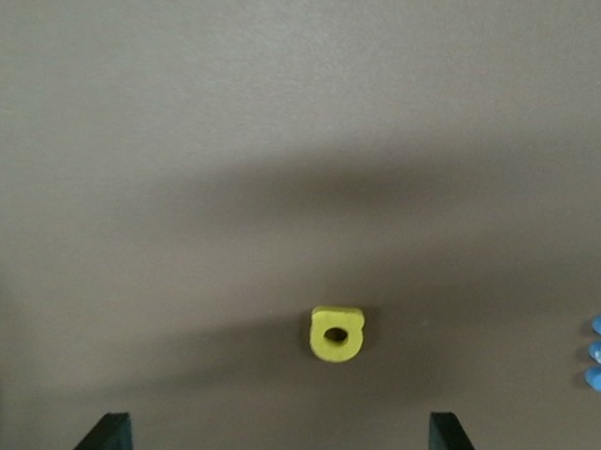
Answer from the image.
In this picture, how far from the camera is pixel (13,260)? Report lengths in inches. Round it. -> Around 9 inches
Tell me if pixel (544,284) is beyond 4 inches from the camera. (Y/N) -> Y
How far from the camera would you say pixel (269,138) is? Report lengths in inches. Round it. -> Around 9 inches
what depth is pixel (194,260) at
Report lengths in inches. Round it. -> Around 9 inches
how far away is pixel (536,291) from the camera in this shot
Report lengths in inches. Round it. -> Around 9 inches
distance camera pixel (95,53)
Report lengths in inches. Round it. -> Around 8 inches
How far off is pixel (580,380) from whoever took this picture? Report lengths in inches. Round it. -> Around 9 inches
